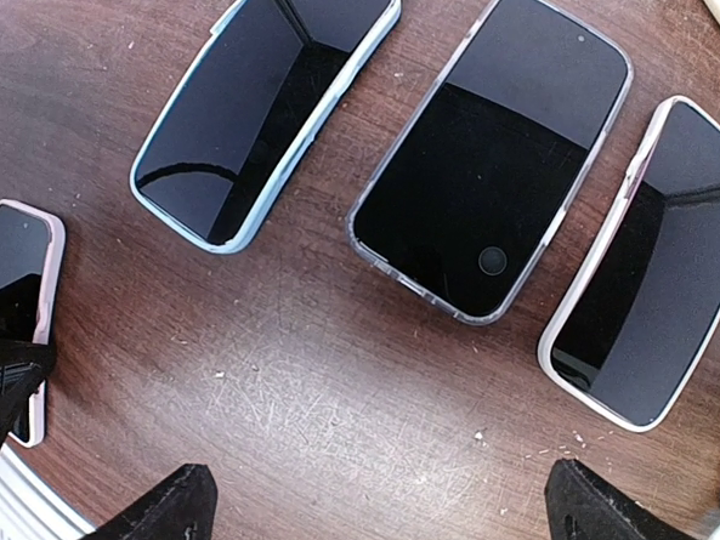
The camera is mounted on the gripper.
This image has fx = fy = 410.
(1) Along the viewing direction, how far away is the pink-rimmed slab at pixel (15, 259)? Answer in cm.
Solution: 19.1
(2) Range to the blue-rimmed slab at pixel (264, 107)? Answer in cm.
Solution: 17.1
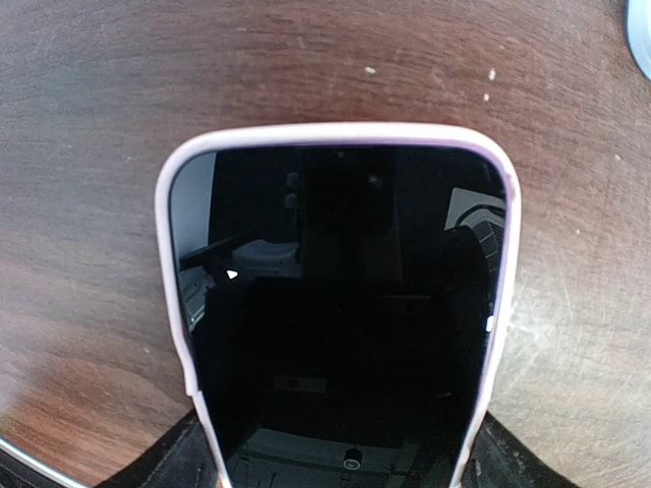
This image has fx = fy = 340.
(3) Along the viewing direction, how far away is point (613, 310)? Answer in cm.
Solution: 8.2
(4) Range to point (123, 359)? Answer in cm.
Solution: 9.0
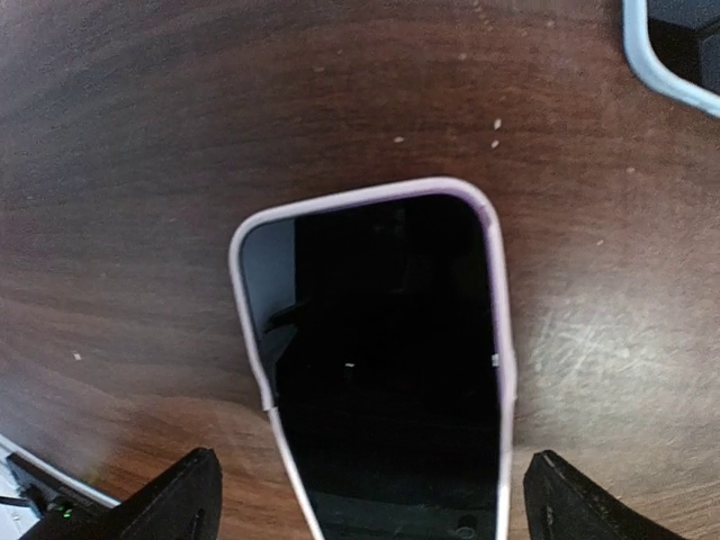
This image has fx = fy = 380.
(5) Along the viewing direction, how far away is the pink-rimmed phone at pixel (383, 360)? Answer in cm.
Solution: 10.8
(6) Range to point (83, 188)? Answer in cm.
Solution: 12.3
